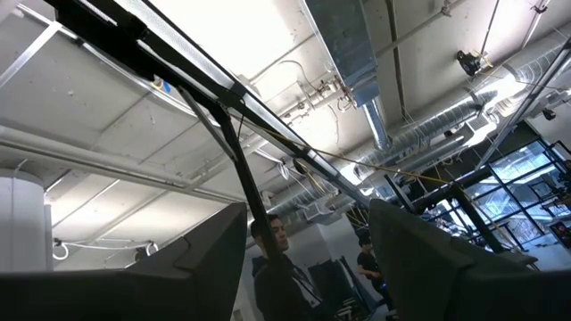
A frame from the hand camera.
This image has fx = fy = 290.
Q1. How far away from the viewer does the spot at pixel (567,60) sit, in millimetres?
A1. 3461 mm

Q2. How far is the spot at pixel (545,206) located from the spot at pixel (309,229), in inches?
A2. 143.7 in

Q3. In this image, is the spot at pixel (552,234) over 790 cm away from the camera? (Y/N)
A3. N

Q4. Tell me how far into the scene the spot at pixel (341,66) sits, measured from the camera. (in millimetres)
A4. 2539 mm

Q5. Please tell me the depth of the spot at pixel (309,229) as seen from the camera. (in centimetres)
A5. 467.7 cm

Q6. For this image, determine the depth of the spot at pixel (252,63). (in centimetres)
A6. 249.0 cm

